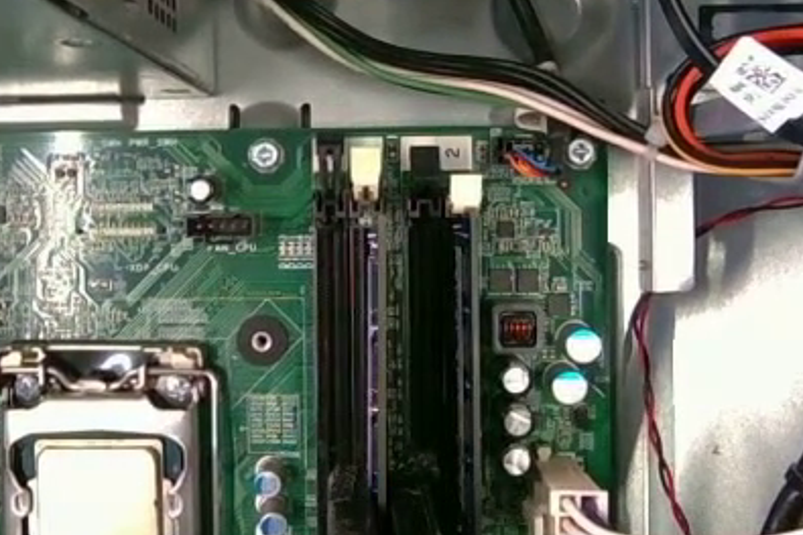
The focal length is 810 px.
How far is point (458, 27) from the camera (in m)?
0.20
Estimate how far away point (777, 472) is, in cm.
19.8
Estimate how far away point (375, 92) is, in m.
0.20
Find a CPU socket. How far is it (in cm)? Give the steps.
Pixel: (112, 477)
Opposite edges: (2, 485), (220, 473)
Apparent size = sqrt((220 - 2)^2 + (485 - 473)^2) = 218 px
True size ≈ 5.0 cm
Distance = focal length * true size / apparent size = 810 * 5.0 / 218 = 18.6 cm
